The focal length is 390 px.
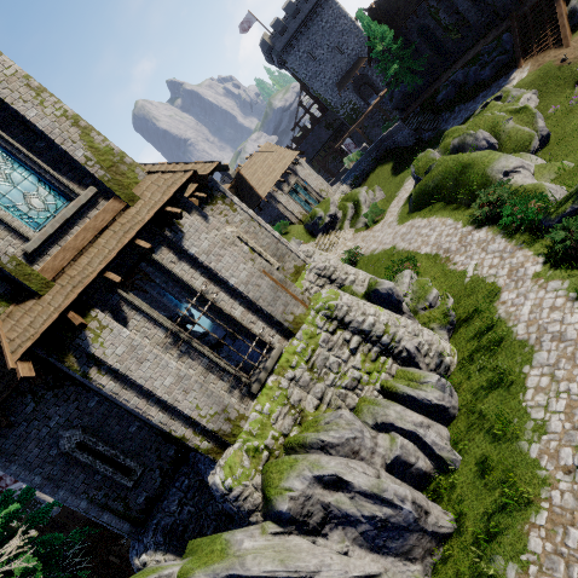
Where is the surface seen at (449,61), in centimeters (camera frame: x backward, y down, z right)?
(-3853, -2243, 1582)

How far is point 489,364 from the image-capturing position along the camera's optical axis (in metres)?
12.3

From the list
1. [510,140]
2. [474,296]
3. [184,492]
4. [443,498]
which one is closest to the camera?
[443,498]

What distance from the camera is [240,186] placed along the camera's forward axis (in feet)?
122

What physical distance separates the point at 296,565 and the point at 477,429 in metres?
6.20

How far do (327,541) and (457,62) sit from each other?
4017cm

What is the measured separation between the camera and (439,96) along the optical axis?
34.6m

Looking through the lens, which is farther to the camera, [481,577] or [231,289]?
[231,289]

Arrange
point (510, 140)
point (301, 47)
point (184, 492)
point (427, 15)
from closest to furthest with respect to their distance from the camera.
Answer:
point (184, 492)
point (510, 140)
point (427, 15)
point (301, 47)

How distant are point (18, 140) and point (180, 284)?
220 inches

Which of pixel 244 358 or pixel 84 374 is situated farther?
pixel 244 358

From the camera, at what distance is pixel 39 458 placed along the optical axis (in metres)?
11.4

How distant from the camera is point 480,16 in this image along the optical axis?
34.7 meters

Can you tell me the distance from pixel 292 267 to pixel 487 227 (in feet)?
28.9

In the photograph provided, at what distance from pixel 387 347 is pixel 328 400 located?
2788mm

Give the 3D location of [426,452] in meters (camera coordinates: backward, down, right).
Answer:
(-11.19, 4.81, 4.03)

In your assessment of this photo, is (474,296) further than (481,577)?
Yes

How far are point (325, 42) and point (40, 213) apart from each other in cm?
5602

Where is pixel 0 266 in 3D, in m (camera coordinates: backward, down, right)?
(-9.33, -0.52, -6.89)

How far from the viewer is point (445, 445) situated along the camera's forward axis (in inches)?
439

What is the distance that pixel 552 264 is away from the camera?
1320cm

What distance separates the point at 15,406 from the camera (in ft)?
37.4

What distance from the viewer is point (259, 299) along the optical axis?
484 inches
